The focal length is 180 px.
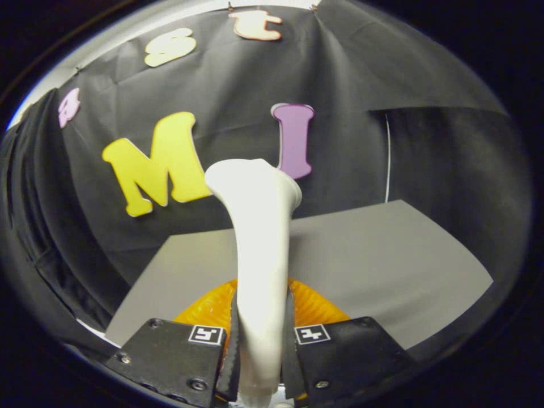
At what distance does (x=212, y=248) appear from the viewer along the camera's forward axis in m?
0.298

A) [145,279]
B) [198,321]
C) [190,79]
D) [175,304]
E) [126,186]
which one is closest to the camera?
[198,321]

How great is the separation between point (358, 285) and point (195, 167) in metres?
0.533

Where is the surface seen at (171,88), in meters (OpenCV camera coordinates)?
(-0.307, -0.422, 0.388)

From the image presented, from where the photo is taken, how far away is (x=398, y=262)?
0.583 ft

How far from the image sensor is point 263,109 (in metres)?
0.478

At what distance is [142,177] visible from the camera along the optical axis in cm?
47.0

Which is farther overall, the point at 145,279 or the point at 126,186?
the point at 126,186

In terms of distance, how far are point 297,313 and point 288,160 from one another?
537 millimetres

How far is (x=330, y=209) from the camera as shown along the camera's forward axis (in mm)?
654

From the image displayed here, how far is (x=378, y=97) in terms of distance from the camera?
13.45 inches

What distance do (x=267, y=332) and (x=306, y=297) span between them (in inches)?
1.53

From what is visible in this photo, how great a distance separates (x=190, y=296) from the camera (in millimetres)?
191

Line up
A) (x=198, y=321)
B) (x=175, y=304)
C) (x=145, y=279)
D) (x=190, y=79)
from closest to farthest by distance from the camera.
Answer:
(x=198, y=321) < (x=175, y=304) < (x=145, y=279) < (x=190, y=79)

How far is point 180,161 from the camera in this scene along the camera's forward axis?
493mm

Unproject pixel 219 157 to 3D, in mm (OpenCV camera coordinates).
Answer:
(-158, -164, 524)

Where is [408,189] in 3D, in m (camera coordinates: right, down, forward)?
(0.424, -0.053, 0.447)

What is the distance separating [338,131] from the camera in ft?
1.684

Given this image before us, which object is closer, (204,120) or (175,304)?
(175,304)

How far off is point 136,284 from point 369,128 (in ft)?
2.409

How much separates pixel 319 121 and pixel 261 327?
0.597 metres

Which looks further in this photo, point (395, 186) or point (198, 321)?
point (395, 186)

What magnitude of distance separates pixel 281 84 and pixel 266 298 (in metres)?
0.597
